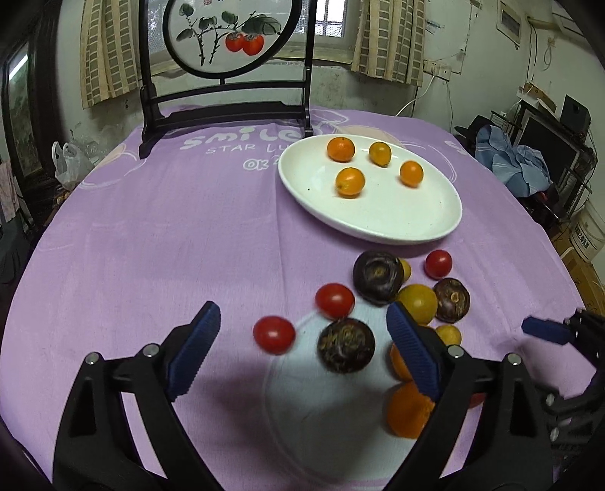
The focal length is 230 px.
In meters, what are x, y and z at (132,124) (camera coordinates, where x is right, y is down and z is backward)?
(-0.869, -0.596, -0.847)

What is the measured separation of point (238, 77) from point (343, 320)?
1.08 meters

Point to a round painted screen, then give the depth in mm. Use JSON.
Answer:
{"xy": [227, 110], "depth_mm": 411}

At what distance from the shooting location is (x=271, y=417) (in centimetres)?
12.3

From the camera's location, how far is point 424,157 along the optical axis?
1.288ft

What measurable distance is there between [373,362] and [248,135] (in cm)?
42.0

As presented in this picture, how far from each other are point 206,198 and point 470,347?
1.105ft

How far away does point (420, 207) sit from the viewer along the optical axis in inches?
11.28

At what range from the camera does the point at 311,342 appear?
0.547 feet

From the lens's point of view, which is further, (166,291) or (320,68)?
(320,68)

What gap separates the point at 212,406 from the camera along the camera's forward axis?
0.12m

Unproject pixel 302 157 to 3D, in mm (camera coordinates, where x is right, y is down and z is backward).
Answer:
(1, -121, -328)

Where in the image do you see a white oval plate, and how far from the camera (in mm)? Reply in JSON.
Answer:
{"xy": [397, 215], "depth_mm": 270}

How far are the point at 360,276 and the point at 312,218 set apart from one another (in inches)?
3.75

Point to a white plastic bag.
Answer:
(70,164)

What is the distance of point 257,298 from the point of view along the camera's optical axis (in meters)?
0.19

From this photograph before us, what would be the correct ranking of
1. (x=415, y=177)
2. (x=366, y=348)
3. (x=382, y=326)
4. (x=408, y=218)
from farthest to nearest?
(x=415, y=177)
(x=408, y=218)
(x=382, y=326)
(x=366, y=348)

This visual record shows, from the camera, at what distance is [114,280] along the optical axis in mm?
178

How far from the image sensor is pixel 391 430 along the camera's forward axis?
11.5 centimetres

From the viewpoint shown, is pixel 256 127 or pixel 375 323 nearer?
pixel 375 323
